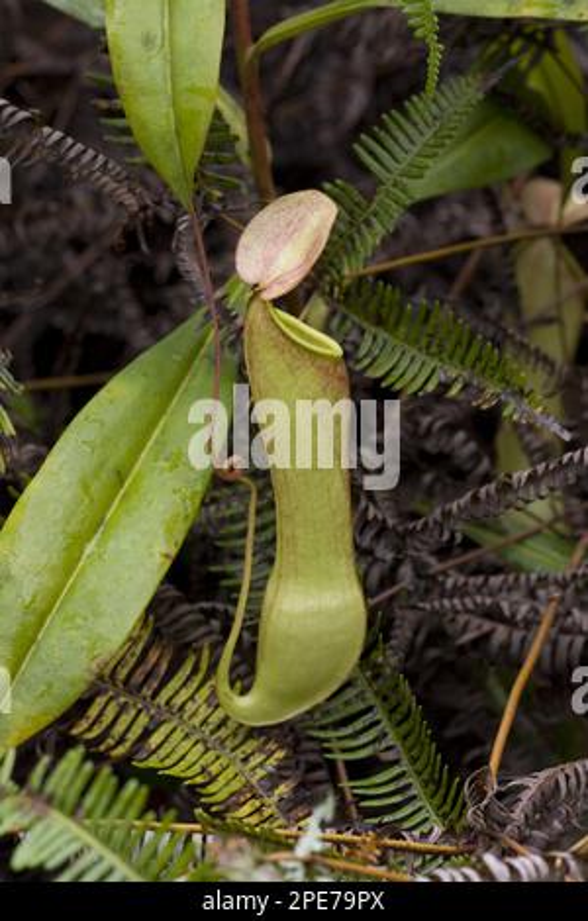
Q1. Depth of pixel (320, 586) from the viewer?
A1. 49.2 cm, roughly.

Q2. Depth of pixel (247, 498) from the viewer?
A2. 57.1 cm, roughly.

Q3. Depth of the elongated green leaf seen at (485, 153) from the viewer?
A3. 65.1 cm, roughly.

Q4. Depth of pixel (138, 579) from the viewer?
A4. 50.9 cm, roughly.

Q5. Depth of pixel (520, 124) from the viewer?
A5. 66.1 cm, roughly.

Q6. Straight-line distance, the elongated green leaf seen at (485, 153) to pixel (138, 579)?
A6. About 22.0 cm, straight-line.

